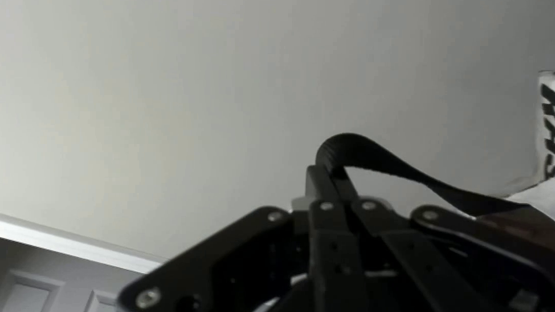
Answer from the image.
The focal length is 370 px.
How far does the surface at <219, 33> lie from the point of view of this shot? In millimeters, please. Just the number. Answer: 690
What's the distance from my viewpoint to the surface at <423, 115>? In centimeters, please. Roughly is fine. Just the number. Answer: 83
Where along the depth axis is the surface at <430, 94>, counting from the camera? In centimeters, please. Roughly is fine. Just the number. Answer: 81
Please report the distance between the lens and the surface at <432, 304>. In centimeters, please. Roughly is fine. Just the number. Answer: 8
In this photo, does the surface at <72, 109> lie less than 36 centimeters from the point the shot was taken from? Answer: No
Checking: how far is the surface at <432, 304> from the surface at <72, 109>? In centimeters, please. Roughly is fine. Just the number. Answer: 77
